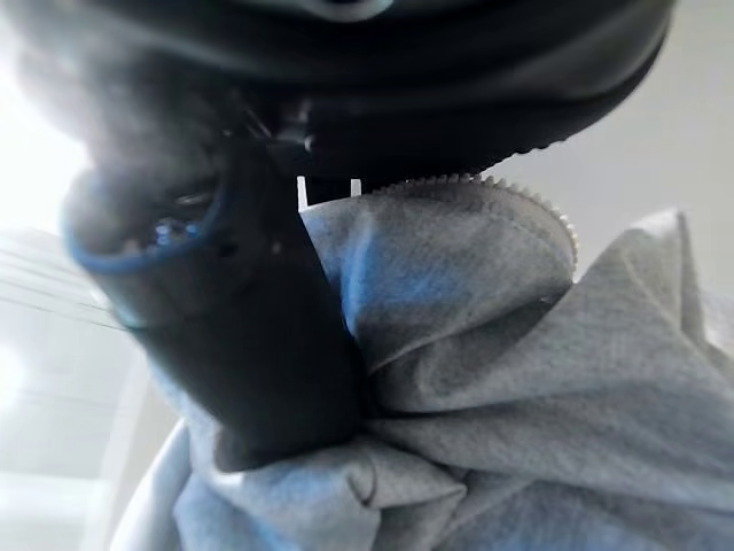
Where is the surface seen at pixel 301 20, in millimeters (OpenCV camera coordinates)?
(-10, -42, 55)

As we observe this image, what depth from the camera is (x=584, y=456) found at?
7.0 cm

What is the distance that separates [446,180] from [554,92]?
2.8cm

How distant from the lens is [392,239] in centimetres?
7.9

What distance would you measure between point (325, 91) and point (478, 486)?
0.085 meters

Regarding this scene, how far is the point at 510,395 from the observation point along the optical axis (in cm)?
7.0

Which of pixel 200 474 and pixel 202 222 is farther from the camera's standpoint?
pixel 200 474

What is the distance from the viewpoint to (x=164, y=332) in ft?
0.205

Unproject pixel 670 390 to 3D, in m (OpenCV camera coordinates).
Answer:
(0.061, 0.021, 0.069)

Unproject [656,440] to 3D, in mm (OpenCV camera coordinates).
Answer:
(60, 31, 71)

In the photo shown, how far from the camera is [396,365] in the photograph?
7.4 cm

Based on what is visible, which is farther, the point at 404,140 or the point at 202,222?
the point at 404,140

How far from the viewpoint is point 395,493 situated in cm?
6.7

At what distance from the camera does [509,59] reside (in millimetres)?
64

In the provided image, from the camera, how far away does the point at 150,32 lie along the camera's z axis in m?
0.052

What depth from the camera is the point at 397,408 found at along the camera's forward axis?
7.4cm

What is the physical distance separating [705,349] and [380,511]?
0.263 ft

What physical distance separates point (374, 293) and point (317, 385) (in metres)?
0.023

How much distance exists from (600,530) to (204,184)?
0.103 m

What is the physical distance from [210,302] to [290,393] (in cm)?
2.6

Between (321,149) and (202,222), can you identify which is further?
(321,149)
